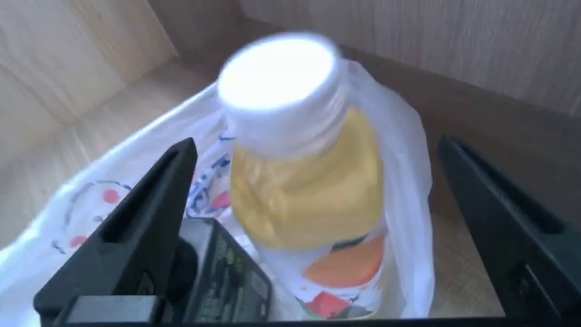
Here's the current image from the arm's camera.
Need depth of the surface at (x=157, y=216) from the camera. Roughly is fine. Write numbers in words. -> Nine centimetres.
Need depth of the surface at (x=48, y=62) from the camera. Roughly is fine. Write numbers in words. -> Forty-one centimetres.
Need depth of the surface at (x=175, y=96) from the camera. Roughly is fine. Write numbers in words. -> Forty-five centimetres.
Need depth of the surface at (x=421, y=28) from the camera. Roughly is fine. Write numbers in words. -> Thirty centimetres.
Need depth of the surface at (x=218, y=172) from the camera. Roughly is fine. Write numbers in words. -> Twenty-six centimetres.
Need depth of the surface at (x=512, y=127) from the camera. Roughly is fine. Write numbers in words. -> Twenty-eight centimetres.
